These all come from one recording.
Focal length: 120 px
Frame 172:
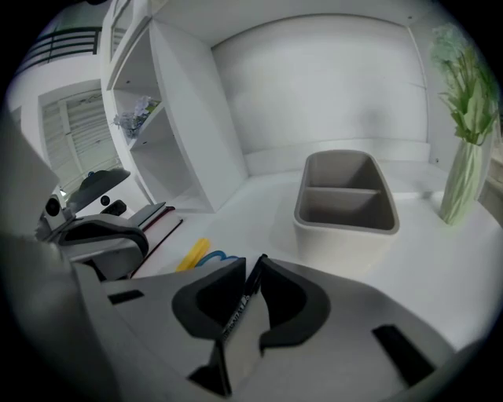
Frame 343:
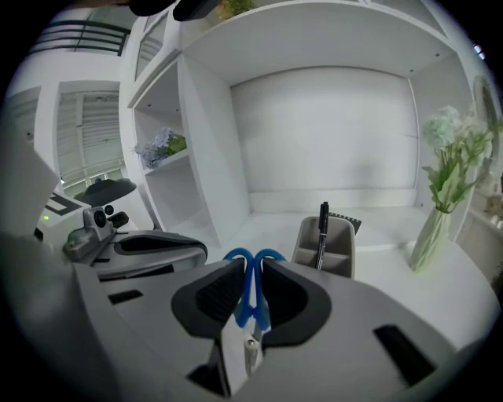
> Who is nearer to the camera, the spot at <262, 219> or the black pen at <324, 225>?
The black pen at <324, 225>
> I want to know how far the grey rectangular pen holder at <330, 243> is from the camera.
0.199 meters
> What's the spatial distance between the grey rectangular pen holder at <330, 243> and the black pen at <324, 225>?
0.075 meters
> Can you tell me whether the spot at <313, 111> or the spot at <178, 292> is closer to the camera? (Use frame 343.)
The spot at <178, 292>
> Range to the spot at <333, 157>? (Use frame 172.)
0.143 meters
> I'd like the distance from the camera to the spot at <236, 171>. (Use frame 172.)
0.357 meters
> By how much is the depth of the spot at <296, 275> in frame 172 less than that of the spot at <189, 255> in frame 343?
0.024 meters
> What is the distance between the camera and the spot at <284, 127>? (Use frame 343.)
0.357 meters
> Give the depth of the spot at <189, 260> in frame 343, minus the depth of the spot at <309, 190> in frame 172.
-0.033 meters
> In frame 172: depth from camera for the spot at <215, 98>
0.260 meters
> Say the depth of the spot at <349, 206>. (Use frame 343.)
0.353 meters
